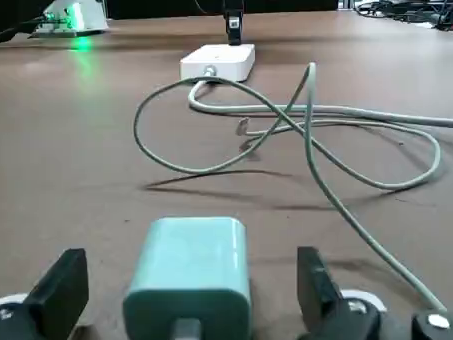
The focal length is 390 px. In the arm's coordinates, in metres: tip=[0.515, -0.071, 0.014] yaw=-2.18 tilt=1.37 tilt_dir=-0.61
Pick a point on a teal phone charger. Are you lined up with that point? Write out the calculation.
Teal phone charger: at (189, 278)
Going straight down, the gripper lands at: (195, 253)
Error right in the image ≈ -0.001 m
Error up in the image ≈ -0.024 m
Image right, in the arm's axes = (cos(yaw), sin(yaw)) = (cos(-2.18), sin(-2.18)) = (-0.572, -0.820)
Image up, in the arm's axes = (-sin(yaw), cos(yaw)) = (0.820, -0.572)
Move = error right × image right + error up × image up = -0.001 × (-0.572, -0.820) + (-0.024) × (0.820, -0.572) = (-0.019, 0.015) m
New position = tip + move = (0.515, -0.071) + (-0.019, 0.015) = (0.496, -0.056) m
Length of the move = √((-0.019)² + 0.015²) = 0.024 m
Lined up (within 0.02 m)? 0.024 ≥ 0.02, so no
